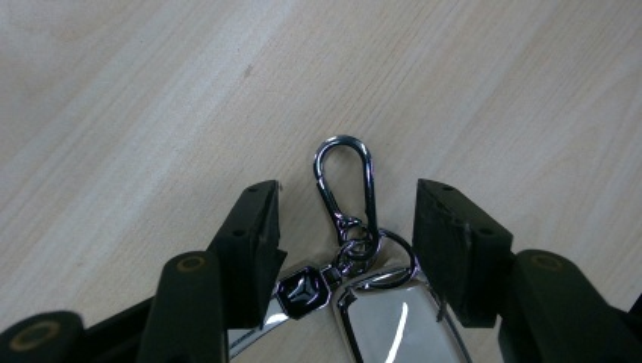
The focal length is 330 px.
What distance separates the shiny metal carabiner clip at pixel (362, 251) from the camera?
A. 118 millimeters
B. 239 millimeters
A
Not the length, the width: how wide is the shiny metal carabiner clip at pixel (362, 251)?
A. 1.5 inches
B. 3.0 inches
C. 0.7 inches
C
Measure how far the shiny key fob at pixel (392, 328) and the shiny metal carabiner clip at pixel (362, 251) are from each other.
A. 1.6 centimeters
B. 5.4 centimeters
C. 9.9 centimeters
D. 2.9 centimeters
D
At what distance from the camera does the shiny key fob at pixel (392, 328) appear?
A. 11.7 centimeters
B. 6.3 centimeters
A
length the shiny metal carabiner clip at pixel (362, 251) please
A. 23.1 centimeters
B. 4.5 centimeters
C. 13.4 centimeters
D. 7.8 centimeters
B
